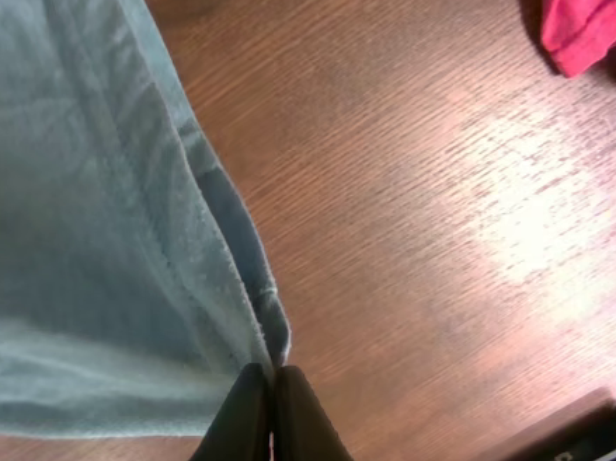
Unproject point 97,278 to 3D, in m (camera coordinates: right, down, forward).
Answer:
(-0.094, 0.021, 0.196)

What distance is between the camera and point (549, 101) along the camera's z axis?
211 mm

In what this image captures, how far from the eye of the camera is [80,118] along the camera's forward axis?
17.4 cm

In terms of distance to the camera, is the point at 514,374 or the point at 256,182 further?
the point at 514,374

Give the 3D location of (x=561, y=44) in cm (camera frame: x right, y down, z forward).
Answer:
(10.5, -7.8, 19.6)

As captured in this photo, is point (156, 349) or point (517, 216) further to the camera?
point (517, 216)

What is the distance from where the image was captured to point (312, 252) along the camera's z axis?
0.723 ft

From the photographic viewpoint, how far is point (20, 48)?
16.3cm

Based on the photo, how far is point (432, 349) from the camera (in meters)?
0.26

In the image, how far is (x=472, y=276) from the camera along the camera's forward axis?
0.24m

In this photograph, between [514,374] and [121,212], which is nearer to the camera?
[121,212]

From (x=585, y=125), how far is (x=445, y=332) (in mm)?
122

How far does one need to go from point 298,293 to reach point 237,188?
0.205ft

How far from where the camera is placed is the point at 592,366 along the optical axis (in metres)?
0.28

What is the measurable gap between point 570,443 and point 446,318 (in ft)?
0.45

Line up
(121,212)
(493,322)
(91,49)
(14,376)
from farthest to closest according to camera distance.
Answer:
(493,322), (14,376), (121,212), (91,49)

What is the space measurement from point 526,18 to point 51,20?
0.626 feet

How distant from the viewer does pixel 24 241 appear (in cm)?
18.9

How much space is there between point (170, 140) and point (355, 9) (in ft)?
0.30

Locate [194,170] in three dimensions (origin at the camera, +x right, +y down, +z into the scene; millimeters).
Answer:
(-47, -25, 186)

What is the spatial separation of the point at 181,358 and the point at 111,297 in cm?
4.2

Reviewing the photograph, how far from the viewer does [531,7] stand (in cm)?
19.4

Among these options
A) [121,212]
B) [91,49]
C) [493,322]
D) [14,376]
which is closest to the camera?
[91,49]
